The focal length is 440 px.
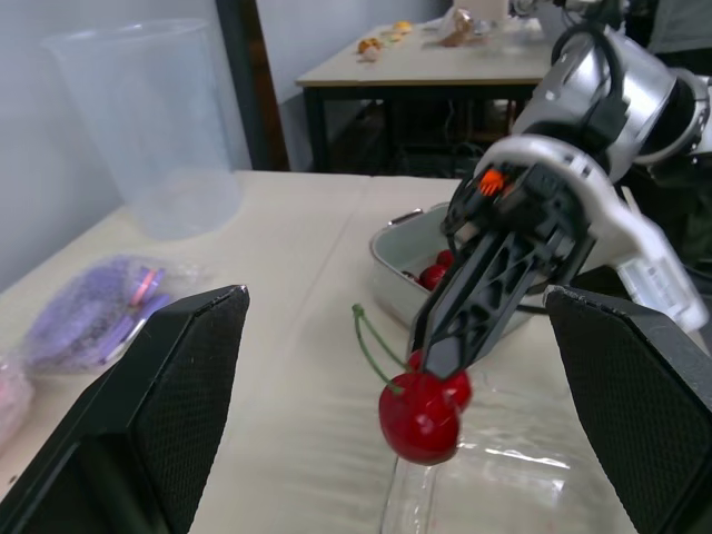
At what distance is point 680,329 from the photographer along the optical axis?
0.233 feet

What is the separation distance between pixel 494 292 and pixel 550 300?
0.073m

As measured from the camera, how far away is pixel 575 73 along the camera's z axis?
19.9cm

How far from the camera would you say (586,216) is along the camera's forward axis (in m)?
0.187

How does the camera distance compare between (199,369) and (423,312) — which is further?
(423,312)

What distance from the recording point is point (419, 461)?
0.143 meters

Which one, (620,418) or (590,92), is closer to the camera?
(620,418)

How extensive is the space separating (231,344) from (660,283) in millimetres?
180

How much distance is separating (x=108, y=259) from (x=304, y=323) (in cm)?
23.7

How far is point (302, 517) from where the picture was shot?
29.8 centimetres

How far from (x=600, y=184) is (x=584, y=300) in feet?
0.388

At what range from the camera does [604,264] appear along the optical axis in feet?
0.641

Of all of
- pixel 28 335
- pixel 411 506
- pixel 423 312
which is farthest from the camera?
pixel 28 335

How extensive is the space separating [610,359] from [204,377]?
0.233 ft

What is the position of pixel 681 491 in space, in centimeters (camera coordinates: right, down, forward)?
(4.5, 3.1, 6.0)

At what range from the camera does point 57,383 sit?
0.413 m

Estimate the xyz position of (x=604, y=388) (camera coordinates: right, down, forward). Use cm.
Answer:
(4.5, 2.2, 7.9)

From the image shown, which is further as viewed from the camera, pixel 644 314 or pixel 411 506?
pixel 411 506

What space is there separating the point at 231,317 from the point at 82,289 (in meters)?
0.439

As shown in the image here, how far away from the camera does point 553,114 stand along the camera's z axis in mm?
202

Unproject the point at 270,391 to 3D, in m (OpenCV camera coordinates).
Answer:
(-0.078, 0.111, 0.392)

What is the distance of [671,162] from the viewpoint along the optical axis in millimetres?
314

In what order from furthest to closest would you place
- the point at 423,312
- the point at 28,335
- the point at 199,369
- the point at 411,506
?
the point at 28,335
the point at 411,506
the point at 423,312
the point at 199,369
